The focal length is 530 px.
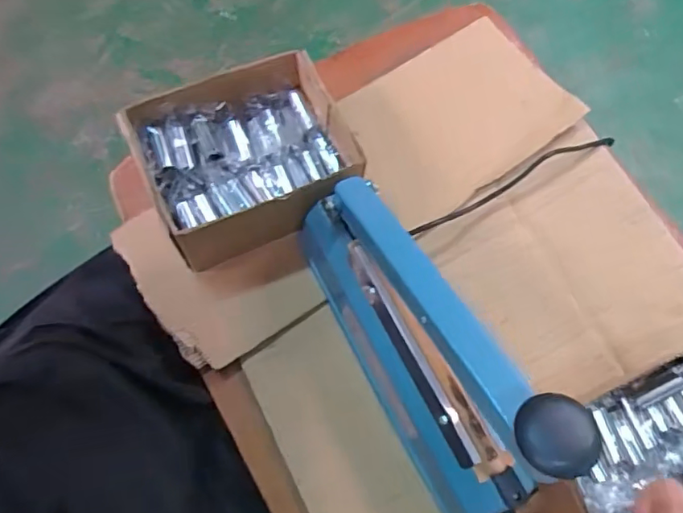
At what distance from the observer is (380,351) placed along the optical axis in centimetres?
47.3

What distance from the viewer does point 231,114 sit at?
559mm

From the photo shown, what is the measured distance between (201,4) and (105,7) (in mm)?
236

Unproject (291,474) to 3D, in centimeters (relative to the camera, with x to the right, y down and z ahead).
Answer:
(-4.5, 19.9, 48.8)

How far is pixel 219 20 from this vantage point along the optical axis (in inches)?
55.28

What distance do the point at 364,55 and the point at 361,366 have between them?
1.225 feet

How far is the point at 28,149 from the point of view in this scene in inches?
49.52

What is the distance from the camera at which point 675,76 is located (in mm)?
1342

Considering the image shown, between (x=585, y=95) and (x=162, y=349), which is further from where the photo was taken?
(x=585, y=95)

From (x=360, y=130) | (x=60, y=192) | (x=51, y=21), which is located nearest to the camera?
(x=360, y=130)

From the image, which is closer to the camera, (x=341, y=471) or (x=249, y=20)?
(x=341, y=471)

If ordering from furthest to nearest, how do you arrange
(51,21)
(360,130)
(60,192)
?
(51,21)
(60,192)
(360,130)

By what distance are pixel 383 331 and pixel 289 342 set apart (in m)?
0.10

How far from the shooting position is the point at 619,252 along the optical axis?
0.56m

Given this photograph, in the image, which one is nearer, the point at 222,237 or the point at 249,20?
the point at 222,237

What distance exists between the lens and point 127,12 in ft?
4.51

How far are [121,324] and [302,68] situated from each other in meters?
0.30

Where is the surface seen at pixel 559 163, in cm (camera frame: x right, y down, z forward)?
(24.7, -10.6, 59.4)

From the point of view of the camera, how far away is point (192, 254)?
501 millimetres

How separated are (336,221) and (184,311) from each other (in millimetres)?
175

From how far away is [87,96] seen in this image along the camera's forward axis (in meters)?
1.30

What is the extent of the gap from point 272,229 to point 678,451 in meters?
0.42

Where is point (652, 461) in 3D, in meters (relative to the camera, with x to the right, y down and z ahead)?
(0.269, 0.177, 0.447)
